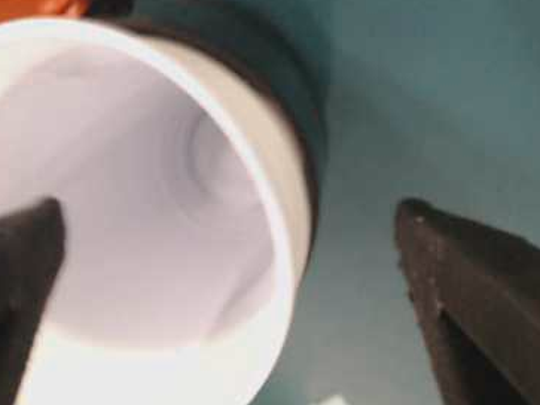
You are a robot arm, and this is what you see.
distance camera to the cup @ x=143, y=195: 22 cm
sensor-to-holder @ x=284, y=76 distance: 20 cm
more distant of the spot at x=110, y=64 / the spot at x=356, y=204: the spot at x=356, y=204
distance camera to the spot at x=286, y=73: 20 cm
depth at the spot at x=531, y=34: 23 cm
the spot at x=461, y=9 camera range: 23 cm
